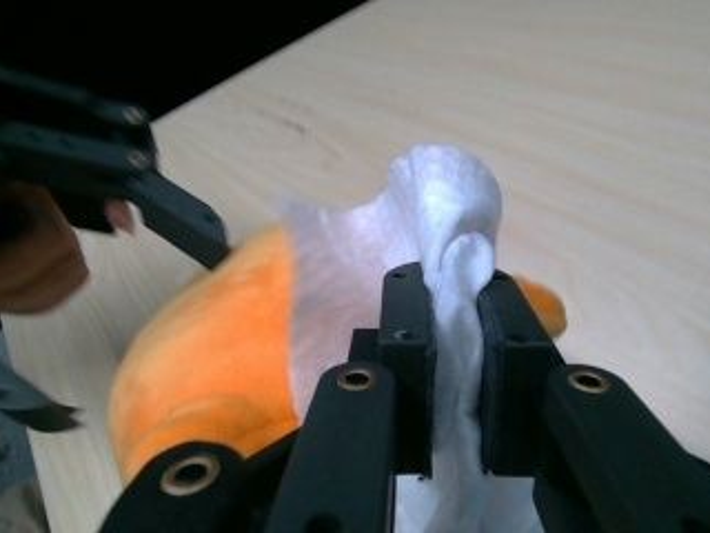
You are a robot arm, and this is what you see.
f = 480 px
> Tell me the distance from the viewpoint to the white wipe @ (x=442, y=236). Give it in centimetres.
~10.0 cm.
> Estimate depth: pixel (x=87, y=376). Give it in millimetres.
~287 mm.
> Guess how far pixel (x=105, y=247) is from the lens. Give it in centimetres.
~38.1 cm.
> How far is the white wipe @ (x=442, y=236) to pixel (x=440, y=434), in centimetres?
~3.9 cm.
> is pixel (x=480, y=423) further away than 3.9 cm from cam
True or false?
True.
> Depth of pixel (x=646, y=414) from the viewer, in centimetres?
~5.7 cm.
